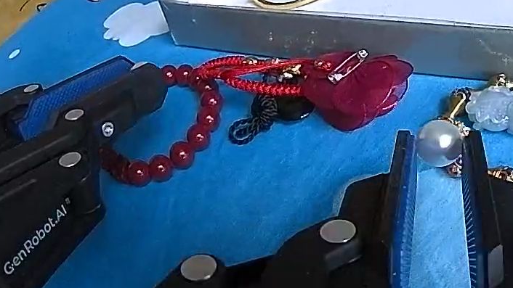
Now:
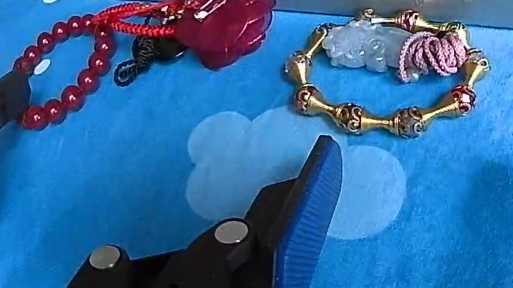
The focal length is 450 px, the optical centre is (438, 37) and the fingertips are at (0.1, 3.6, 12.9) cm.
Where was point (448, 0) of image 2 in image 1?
out of view
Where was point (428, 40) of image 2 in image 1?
out of view
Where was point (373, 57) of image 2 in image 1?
out of view
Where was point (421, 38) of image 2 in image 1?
out of view
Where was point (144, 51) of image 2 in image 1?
[268, 110]
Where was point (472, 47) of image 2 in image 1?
out of view
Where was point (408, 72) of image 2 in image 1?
out of view
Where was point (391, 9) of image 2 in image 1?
out of view
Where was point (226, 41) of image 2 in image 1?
[367, 105]
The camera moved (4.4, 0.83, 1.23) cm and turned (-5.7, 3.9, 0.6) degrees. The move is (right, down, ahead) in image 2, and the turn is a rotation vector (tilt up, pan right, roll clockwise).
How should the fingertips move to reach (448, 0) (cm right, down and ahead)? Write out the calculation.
Same point in image 1: out of view, so can't triangulate
Estimated depth ≈ 18.4 cm
Right of the camera = (x - centre x) × depth / focal length = (448 - 438) × 18.4 / 450 = 0.4 cm
Down from the camera = (y - centre y) × depth / focal length = (0 - 37) × 18.4 / 450 = -1.5 cm
Offset = (right, down, depth) - fingertips = (0.4, -1.5, 18.4) - (0.1, 3.6, 12.9) = (0.3, -5.1, 5.5) cm
Between the fingers? no
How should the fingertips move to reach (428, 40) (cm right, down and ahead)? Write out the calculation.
Same point in image 1: out of view, so can't triangulate
Estimated depth ≈ 16.4 cm
Right of the camera = (x - centre x) × depth / focal length = (428 - 438) × 16.4 / 450 = -0.4 cm
Down from the camera = (y - centre y) × depth / focal length = (40 - 37) × 16.4 / 450 = 0.1 cm
Offset = (right, down, depth) - fingertips = (-0.4, 0.1, 16.4) - (0.1, 3.6, 12.9) = (-0.5, -3.5, 3.5) cm
Between the fingers? no
